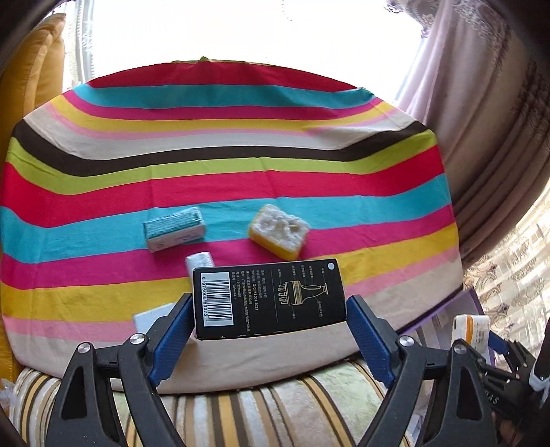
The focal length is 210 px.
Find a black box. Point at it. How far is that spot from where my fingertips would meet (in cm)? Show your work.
Where the fingertips would meet: pixel (271, 293), depth ≈ 13.1 cm
Black box: pixel (268, 299), depth ≈ 10.4 cm
Ahead = object depth − fingertip depth = 10.4 − 13.1 = -2.7 cm
Right of the fingertips ≈ -0.1 cm
Down from the fingertips ≈ -0.4 cm
Distance = √(ahead² + right² + down²) = √((-2.7)² + (-0.1)² + (-0.4)²) = 2.7 cm
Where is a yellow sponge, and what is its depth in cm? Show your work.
Location: (278, 231)
Edges: (253, 219), (303, 244)
Span in pixels = √((303 − 253)² + (244 − 219)²) = 56 px
Physical span ≈ 6.3 cm
Depth = focal length × physical span ÷ span in pixels = 210 × 6.3 ÷ 56 = 23.6 cm
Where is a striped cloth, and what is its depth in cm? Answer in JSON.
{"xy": [223, 113], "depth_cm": 44.0}
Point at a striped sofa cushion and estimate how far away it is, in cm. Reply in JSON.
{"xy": [241, 413], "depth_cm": 13.4}
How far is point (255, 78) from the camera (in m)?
0.42
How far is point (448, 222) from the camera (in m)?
0.34
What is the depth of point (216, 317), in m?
0.10
